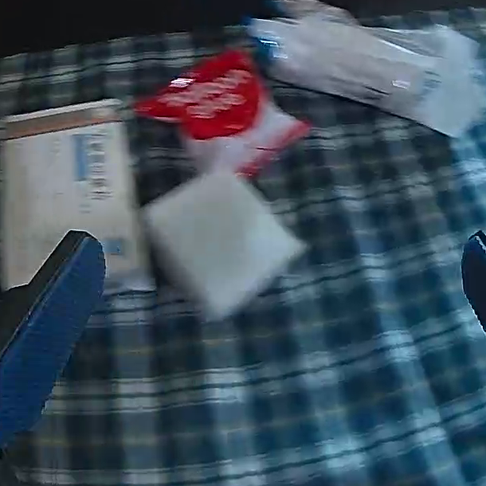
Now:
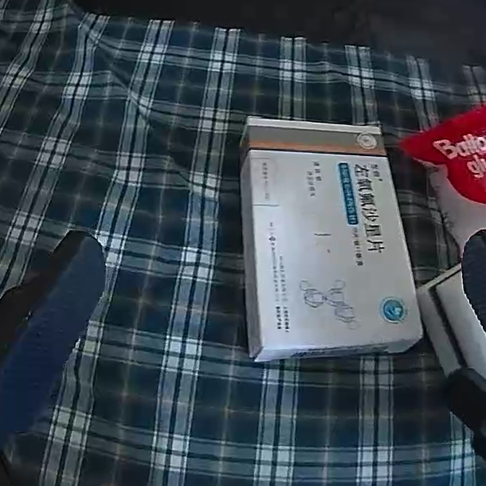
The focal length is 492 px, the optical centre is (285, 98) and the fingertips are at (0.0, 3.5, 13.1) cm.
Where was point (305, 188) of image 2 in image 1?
[45, 161]
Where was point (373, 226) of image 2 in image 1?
[99, 179]
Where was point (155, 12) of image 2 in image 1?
out of view
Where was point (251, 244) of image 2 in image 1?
[3, 216]
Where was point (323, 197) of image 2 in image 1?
[58, 165]
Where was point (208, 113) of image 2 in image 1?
out of view
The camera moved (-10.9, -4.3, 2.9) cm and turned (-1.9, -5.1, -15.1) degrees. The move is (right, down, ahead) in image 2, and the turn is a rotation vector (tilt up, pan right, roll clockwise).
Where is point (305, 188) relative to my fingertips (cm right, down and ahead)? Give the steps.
In image 1: (45, 161)
Lens distortion: too large to triangulate
Depth by eye ≈ 19.8 cm
Right of the camera = (x - centre x) · depth / focal length = (305 - 285) · 19.8 / 492 = 0.8 cm
Down from the camera = (y - centre y) · depth / focal length = (188 - 98) · 19.8 / 492 = 3.6 cm
From the fingertips = (right, down, depth) - fingertips = (0.8, 3.6, 19.8) - (0.0, 3.5, 13.1) = (0.8, 0.1, 6.7) cm
Would the fingertips close on that exact spot? no
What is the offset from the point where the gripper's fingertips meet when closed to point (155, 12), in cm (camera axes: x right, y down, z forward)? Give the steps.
In image 1: out of view, so can't triangulate
Depth by eye ≈ 27.9 cm
Right of the camera ≈ -7.6 cm
Down from the camera ≈ -5.1 cm
From the fingertips = (right, down, depth) - fingertips = (-7.6, -5.1, 27.9) - (0.0, 3.5, 13.1) = (-7.6, -8.6, 14.8) cm
Would the fingertips close on that exact spot? no
